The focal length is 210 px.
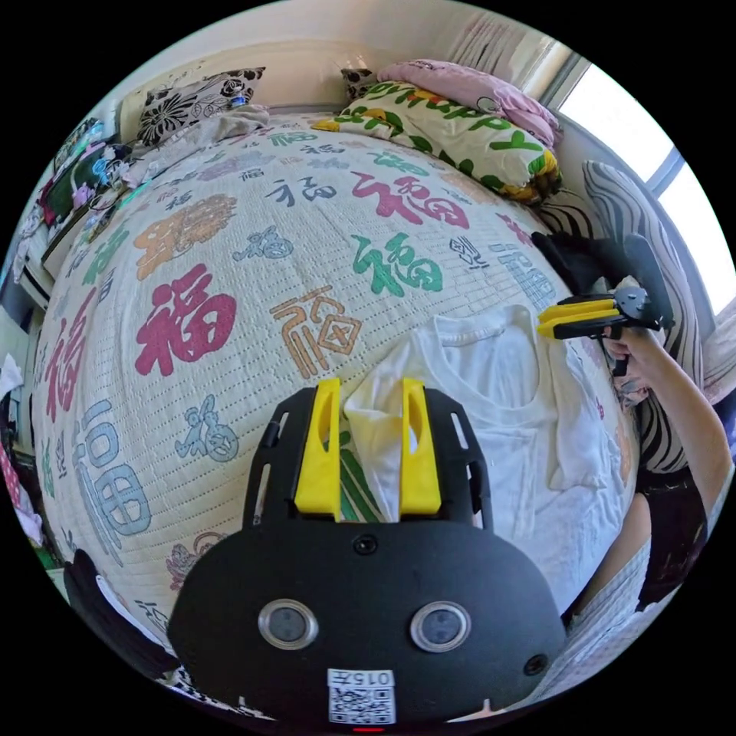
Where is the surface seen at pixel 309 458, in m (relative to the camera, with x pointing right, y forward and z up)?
(-0.023, 0.075, -0.031)

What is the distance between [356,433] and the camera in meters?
0.161

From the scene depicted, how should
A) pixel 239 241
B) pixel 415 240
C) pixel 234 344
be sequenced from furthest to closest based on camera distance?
pixel 415 240
pixel 239 241
pixel 234 344

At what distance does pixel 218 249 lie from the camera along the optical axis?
7.83 inches

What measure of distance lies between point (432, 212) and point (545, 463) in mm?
407

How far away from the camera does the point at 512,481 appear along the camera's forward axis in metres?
0.177

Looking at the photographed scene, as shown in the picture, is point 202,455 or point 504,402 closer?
point 202,455

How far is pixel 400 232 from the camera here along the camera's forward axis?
255 millimetres

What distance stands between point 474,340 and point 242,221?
34.0 centimetres

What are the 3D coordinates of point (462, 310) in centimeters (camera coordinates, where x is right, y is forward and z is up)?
(10.5, 22.9, 7.4)

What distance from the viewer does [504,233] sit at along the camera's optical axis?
0.348 meters

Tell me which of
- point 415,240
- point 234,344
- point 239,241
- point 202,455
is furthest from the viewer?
point 415,240

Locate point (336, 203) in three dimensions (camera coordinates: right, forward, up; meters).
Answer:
(-0.053, 0.258, 0.256)

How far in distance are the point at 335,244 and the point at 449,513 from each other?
0.270 meters

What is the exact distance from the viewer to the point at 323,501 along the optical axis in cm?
6.1

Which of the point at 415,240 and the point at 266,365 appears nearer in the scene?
the point at 266,365

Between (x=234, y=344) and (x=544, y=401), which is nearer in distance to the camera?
(x=234, y=344)

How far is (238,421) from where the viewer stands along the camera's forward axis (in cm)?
15.3

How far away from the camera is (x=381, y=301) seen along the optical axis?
20.9 cm

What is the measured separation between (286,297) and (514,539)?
0.350 meters

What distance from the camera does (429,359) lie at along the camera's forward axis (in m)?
0.184

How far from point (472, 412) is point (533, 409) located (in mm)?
99

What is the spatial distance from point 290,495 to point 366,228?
0.974 ft
